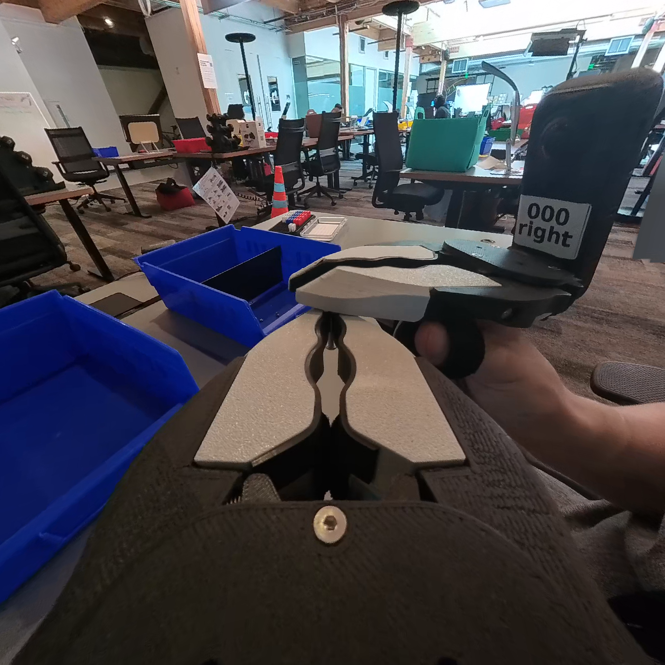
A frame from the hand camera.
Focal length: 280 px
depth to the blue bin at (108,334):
34.4 cm.
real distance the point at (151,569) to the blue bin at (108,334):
39.0 cm.
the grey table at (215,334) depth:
46.1 cm.
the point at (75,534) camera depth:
23.9 cm.
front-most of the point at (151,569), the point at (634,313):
The point at (151,569).
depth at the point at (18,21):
434.9 cm.
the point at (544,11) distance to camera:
457.5 cm.
